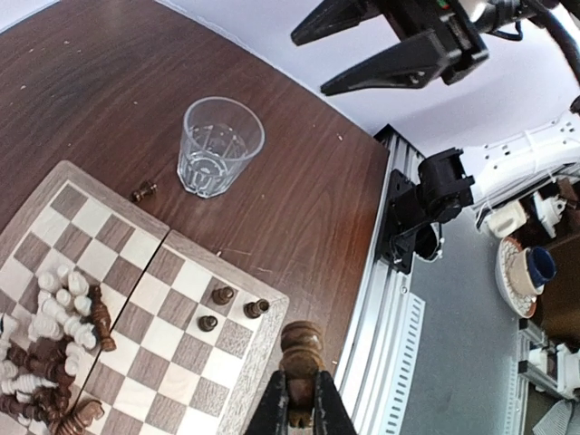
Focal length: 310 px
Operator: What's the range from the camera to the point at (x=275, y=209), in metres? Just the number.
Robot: 0.385
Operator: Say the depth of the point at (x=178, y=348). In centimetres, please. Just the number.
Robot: 24.2
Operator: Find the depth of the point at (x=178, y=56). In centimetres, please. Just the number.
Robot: 41.3
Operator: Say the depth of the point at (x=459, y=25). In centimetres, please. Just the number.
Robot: 13.4
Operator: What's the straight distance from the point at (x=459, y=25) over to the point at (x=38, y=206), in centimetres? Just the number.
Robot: 36.6
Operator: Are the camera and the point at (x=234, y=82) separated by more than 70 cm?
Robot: No.
